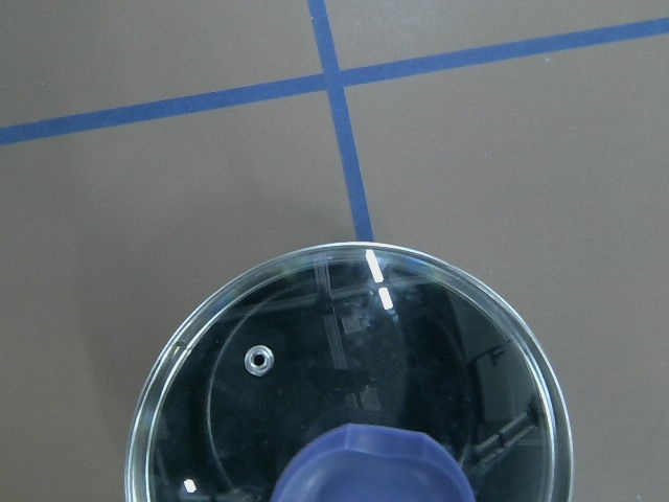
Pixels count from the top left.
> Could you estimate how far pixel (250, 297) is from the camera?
21.9cm
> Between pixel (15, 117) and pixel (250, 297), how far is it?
18.1cm
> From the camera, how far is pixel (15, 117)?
27.3cm
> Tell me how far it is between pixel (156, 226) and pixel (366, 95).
14.4cm
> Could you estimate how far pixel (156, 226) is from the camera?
27.6cm
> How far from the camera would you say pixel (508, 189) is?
29.3cm
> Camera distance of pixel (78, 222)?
27.3cm
